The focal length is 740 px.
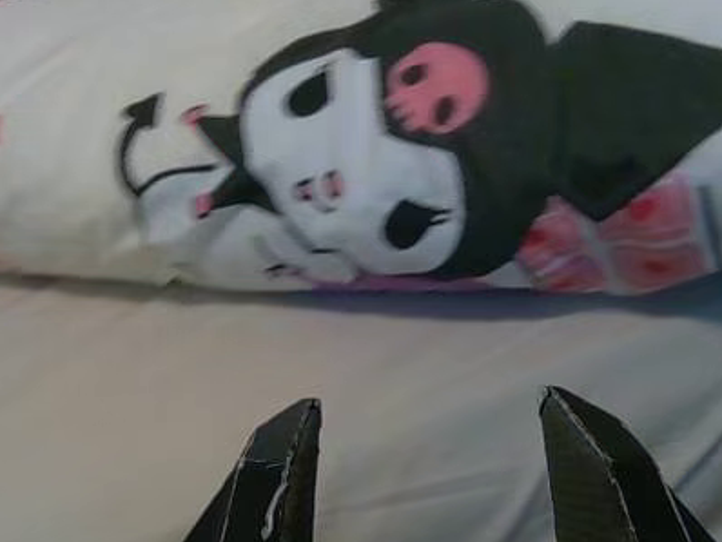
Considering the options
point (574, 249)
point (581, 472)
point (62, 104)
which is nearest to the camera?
point (581, 472)

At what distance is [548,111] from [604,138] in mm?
22

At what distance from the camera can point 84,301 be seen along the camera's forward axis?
0.364 m

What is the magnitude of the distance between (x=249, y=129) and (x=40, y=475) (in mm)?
157

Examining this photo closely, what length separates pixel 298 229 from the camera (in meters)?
0.292

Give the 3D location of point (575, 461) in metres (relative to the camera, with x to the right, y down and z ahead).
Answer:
(0.028, 0.025, 0.096)

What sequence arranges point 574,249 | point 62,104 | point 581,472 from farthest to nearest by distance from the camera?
point 62,104 > point 574,249 > point 581,472

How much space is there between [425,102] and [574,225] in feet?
0.230

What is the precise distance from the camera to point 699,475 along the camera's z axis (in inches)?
11.70

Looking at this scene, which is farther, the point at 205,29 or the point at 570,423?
the point at 205,29

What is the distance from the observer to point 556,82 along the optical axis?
257 millimetres

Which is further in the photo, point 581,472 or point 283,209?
point 283,209

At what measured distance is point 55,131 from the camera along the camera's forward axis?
32.7 cm

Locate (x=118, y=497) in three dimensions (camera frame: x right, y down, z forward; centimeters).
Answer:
(-8.8, 8.2, 26.7)

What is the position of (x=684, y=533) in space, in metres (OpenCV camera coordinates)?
(0.034, 0.027, 0.076)

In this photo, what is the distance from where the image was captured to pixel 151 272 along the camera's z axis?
1.099 feet

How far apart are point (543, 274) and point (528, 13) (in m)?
0.096

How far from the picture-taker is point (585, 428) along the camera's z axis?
94 millimetres

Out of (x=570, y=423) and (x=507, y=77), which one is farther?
(x=507, y=77)

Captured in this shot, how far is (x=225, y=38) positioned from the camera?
0.339 m

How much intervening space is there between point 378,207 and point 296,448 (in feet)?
0.622

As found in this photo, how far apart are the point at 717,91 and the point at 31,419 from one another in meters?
0.287

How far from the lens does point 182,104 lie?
314 mm
